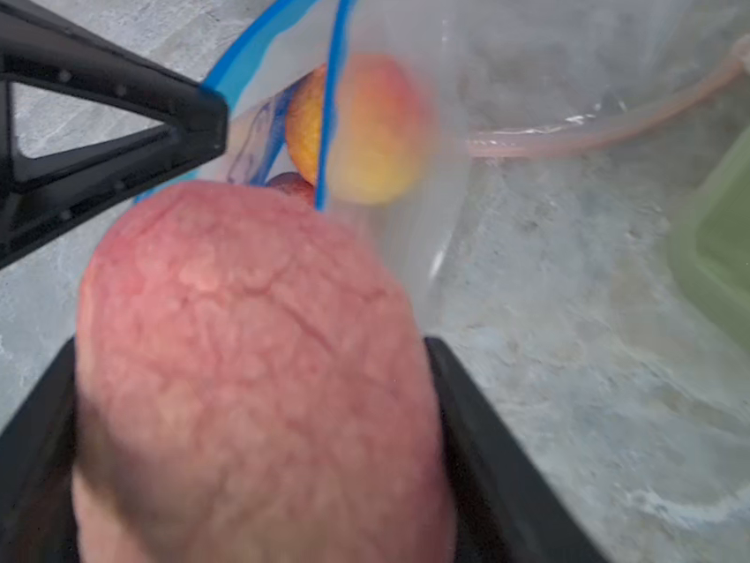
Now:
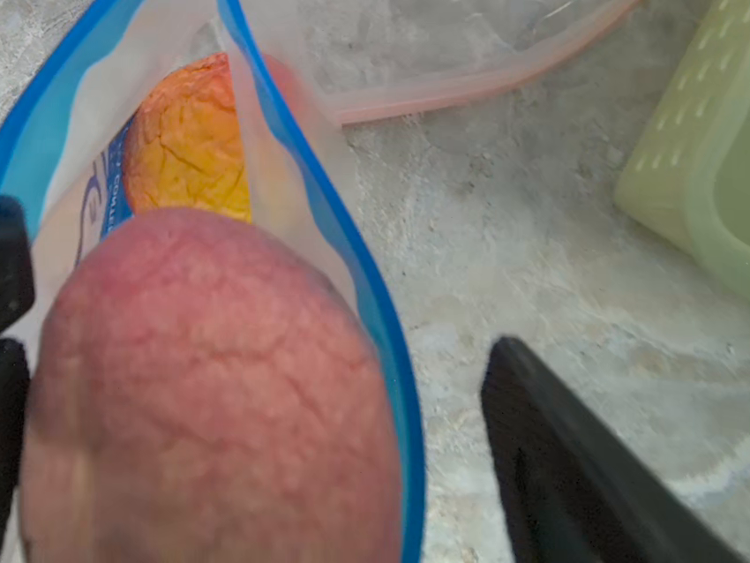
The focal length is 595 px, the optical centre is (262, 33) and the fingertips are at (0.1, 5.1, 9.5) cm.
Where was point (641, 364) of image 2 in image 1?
[661, 401]
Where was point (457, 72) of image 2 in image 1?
[535, 131]
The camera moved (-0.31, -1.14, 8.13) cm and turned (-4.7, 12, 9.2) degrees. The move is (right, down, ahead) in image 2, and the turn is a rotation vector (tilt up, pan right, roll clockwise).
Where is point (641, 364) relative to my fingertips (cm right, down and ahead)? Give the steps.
In image 1: (661, 401)
Lens distortion: small
Corrected for the turn = (661, 401) rotated by (4.7, -12, -9.2) degrees = (530, 253)
Disparity in x = 530 - 641 = -111 px
Pixels from centre = 530 - 262 = 268 px
Depth = (focal length * move right - pixels from centre * move ahead) / disparity = (595 * (-0.31) - 268 * 8.13) / (-111) = (-184.45 - 2178.84) / (-111) = -2363.29 / (-111) = 21.3 cm
Right of the camera ~ 13.7 cm
Down from the camera ~ 11.1 cm
Offset = (right, down, depth) - fingertips = (13.7, 11.1, 21.3) - (0.1, 5.1, 9.5) = (13.6, 6.0, 11.8) cm
If I closed now, would that point be between the fingertips? no
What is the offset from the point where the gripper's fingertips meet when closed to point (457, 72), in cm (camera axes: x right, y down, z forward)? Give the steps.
In image 1: (535, 131)
Lens distortion: small
Corrected for the turn = (535, 131) rotated by (4.7, -12, -9.2) degrees = (402, 45)
Disparity in x = 402 - 457 = -55 px
Pixels from centre = 402 - 262 = 140 px
Depth = (focal length * move right - pixels from centre * move ahead) / disparity = (595 * (-0.31) - 140 * 8.13) / (-55) = (-184.45 - 1138.2) / (-55) = -1322.65 / (-55) = 24.0 cm
Right of the camera = (x - centre x) * depth / focal length = (457 - 262) * 24.0 / 595 = 7.9 cm
Down from the camera = (y - centre y) * depth / focal length = (72 - 33) * 24.0 / 595 = 1.6 cm
Offset = (right, down, depth) - fingertips = (7.9, 1.6, 24.0) - (0.1, 5.1, 9.5) = (7.8, -3.5, 14.5) cm
If I closed now, would that point be between the fingertips? no
